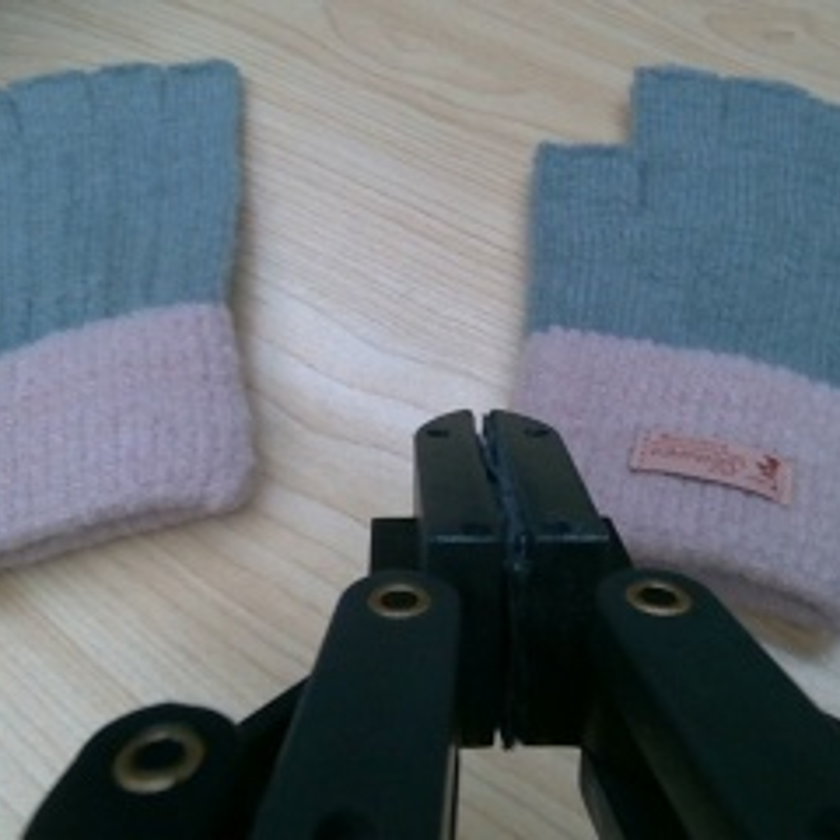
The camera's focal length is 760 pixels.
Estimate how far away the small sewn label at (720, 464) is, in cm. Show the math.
Physical span ≈ 3.1 cm
Edge pixels: (636, 446), (790, 480)
Span in pixels = sqrt((790 - 636)^2 + (480 - 446)^2) = 158 px
Distance = focal length * physical span / span in pixels = 760 * 3.1 / 158 = 14.9 cm
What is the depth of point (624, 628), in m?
0.066
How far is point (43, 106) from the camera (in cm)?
22.7
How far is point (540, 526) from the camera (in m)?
0.078
